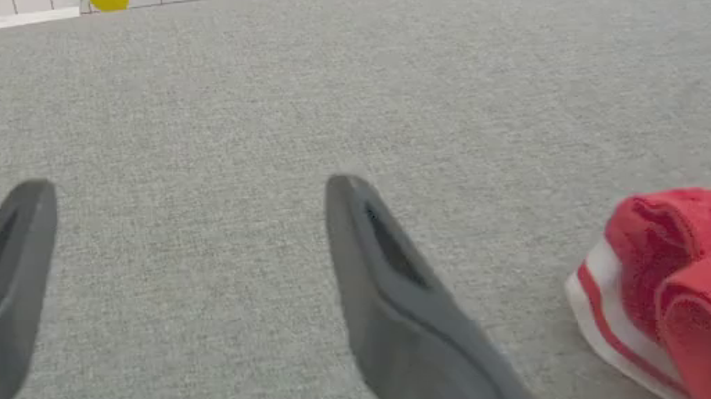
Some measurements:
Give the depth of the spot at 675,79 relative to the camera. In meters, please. 0.335 meters
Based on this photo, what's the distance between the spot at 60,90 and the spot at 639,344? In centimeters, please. 24.8 centimeters
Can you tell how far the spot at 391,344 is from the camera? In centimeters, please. 8.8 centimeters
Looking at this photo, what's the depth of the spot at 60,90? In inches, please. 11.8 inches
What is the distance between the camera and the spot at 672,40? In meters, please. 0.366 meters
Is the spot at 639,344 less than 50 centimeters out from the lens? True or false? true
